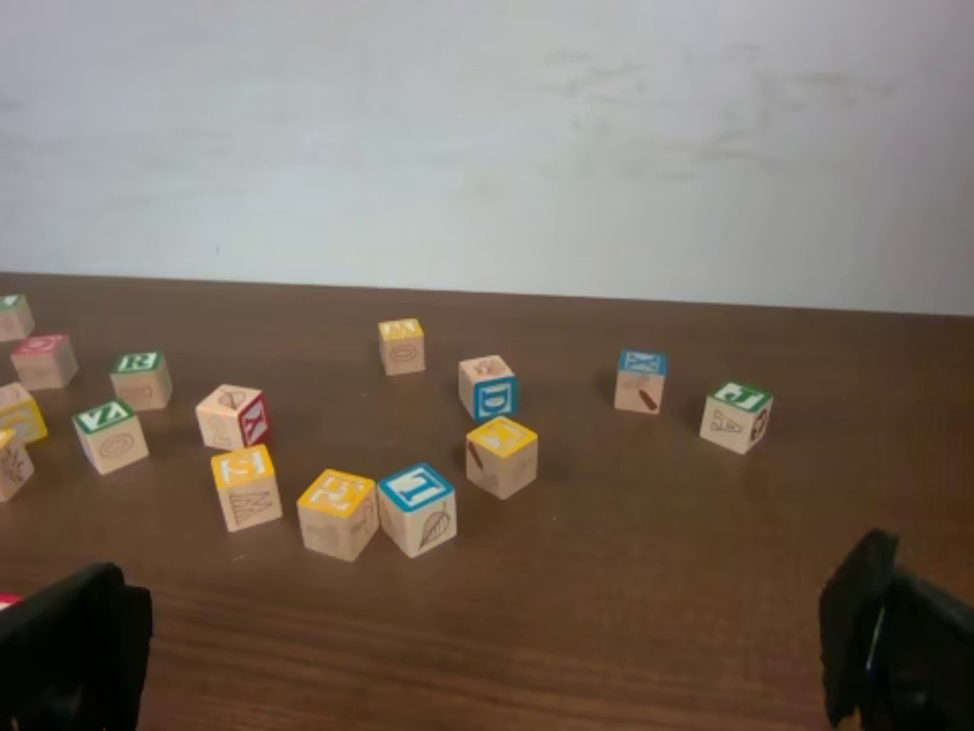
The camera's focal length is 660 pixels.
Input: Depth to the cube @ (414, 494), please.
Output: 33.3cm
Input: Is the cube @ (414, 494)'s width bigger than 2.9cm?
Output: yes
